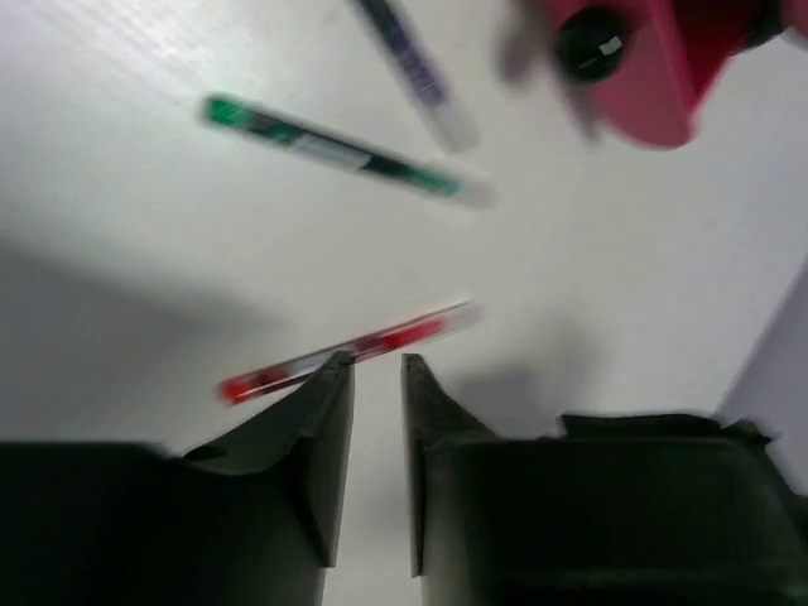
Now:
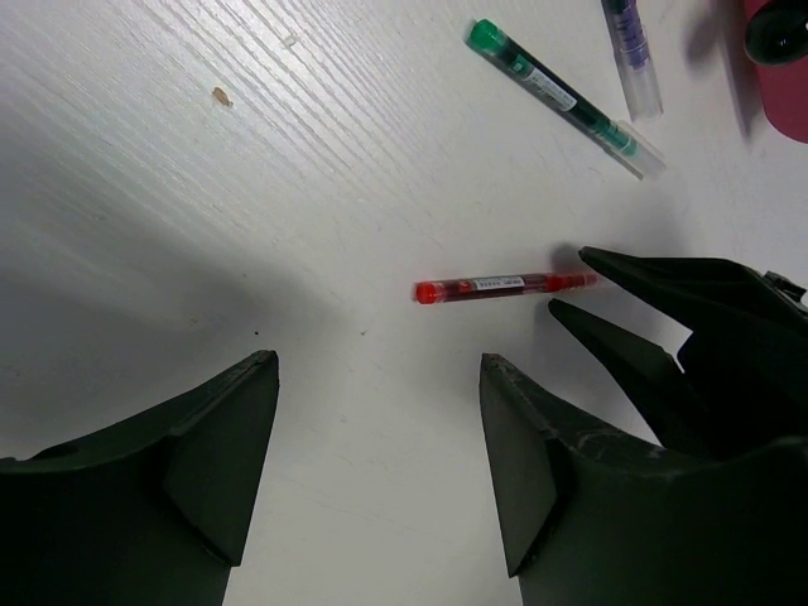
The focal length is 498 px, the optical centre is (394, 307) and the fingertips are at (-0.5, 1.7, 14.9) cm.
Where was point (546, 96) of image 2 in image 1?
[328, 158]
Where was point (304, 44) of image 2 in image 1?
out of view
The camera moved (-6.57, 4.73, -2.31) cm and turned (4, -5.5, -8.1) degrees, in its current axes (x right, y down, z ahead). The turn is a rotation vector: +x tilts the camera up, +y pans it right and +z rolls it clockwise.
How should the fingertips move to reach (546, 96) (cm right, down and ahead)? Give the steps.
Match in image 1: (328, 158)
Lens distortion: small
Corrected for the turn = (328, 158) rotated by (-4, 5.5, 8.1) degrees = (395, 192)
Parallax in x = 395 - 546 = -151 px
Pixels from centre = 395 - 394 = 1 px
Depth = (focal length * move right - pixels from centre * move ahead) / parallax = (498 * (-6.57) - 1 * (-2.31)) / (-151) = (-3271.86 - (-2.31)) / (-151) = -3269.55 / (-151) = 21.7 cm
Right of the camera = (x - centre x) * depth / focal length = (546 - 394) * 21.7 / 498 = 6.6 cm
Down from the camera = (y - centre y) * depth / focal length = (96 - 307) * 21.7 / 498 = -9.2 cm
Offset = (right, down, depth) - fingertips = (6.6, -9.2, 21.7) - (-0.5, 1.7, 14.9) = (7.1, -10.9, 6.8) cm
Between the fingers? no
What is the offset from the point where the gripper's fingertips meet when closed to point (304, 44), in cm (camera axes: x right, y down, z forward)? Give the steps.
Match in image 1: out of view, so can't triangulate
Depth: about 16.5 cm
Right of the camera = (x - centre x) * depth / focal length = (304 - 394) * 16.5 / 498 = -3.0 cm
Down from the camera = (y - centre y) * depth / focal length = (44 - 307) * 16.5 / 498 = -8.7 cm
Offset = (right, down, depth) - fingertips = (-3.0, -8.7, 16.5) - (-0.5, 1.7, 14.9) = (-2.5, -10.4, 1.6) cm
Between the fingers? no
